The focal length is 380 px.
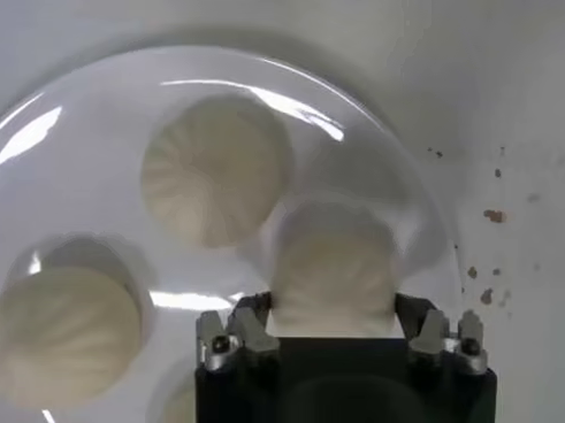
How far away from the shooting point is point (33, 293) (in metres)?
0.21

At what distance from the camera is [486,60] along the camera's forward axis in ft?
0.81

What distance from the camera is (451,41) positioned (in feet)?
0.81

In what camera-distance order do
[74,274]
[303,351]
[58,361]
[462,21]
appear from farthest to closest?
[462,21] → [74,274] → [58,361] → [303,351]

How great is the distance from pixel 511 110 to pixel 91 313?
0.29 metres

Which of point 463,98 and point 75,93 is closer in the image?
point 75,93

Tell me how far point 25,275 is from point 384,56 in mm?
263

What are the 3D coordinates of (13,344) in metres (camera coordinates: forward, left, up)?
(0.196, 0.131, -0.065)

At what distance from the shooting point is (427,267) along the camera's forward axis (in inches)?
9.42

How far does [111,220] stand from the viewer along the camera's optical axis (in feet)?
0.80

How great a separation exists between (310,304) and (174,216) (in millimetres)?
92

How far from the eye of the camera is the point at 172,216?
20.9 cm

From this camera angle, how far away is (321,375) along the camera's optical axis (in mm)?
139

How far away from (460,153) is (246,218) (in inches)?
5.97

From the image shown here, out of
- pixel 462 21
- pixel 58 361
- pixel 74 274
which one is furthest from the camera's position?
pixel 462 21

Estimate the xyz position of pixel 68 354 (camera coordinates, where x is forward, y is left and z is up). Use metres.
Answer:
(0.200, 0.107, -0.072)

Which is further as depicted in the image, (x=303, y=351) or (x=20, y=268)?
(x=20, y=268)

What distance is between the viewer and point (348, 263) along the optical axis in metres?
0.23

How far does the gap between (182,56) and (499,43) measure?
208 millimetres

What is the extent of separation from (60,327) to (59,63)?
160 mm

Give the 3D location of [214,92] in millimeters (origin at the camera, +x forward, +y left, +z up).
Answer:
(232, 40, 71)

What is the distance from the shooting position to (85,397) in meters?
0.21

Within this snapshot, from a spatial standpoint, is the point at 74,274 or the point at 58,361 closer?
the point at 58,361
